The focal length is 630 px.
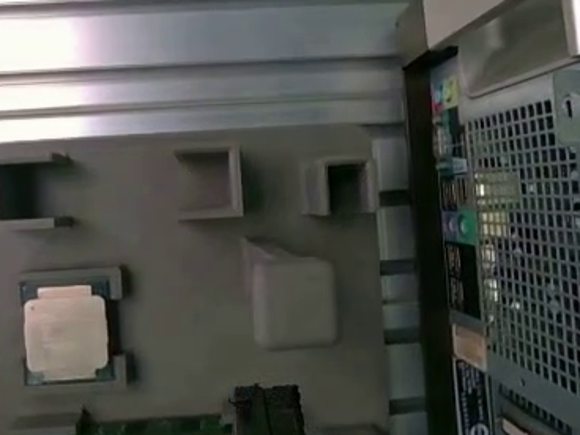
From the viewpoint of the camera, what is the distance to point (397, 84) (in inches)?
14.55

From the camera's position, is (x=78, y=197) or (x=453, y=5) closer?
(x=453, y=5)

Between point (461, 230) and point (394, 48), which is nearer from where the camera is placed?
point (461, 230)

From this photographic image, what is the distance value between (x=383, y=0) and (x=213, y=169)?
142 millimetres

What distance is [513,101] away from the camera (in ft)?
0.89

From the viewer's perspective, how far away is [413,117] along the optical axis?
0.35 m

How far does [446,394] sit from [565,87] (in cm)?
19.7

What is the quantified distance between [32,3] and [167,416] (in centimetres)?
24.5

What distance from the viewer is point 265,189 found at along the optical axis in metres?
0.35

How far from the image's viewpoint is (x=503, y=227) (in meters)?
0.29

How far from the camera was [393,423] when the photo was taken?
0.37 meters

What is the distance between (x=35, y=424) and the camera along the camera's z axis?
32.1cm

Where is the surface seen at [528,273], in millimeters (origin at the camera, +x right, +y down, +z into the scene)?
(98, 23, 273)

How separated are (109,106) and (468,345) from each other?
232 mm

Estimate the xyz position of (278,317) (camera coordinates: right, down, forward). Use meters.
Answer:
(-0.004, 0.033, 0.215)

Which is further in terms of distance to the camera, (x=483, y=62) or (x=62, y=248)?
(x=62, y=248)

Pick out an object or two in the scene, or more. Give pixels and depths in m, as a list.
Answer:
- tray [182,286]: 0.348 m
- cpu [65,334]: 0.324 m

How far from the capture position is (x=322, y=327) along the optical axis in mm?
217
